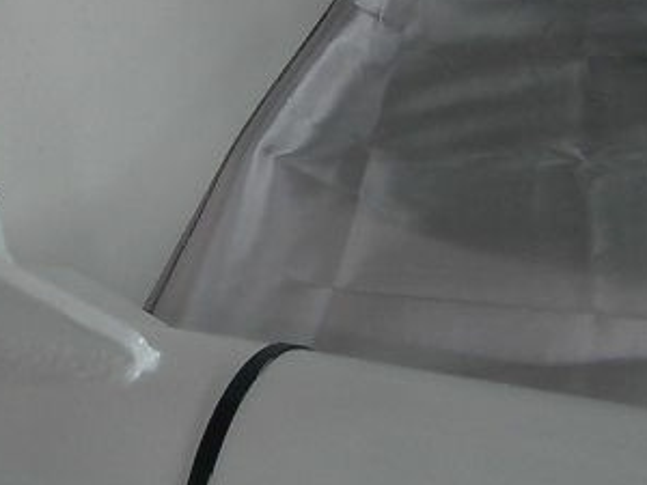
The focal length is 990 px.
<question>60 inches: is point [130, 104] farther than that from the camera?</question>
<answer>No.</answer>
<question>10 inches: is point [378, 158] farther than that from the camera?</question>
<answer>Yes.</answer>
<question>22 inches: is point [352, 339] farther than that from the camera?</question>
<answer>Yes.</answer>
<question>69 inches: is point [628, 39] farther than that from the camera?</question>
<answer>No.</answer>
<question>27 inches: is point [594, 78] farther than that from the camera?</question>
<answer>Yes.</answer>
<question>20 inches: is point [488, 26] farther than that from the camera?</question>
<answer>Yes.</answer>
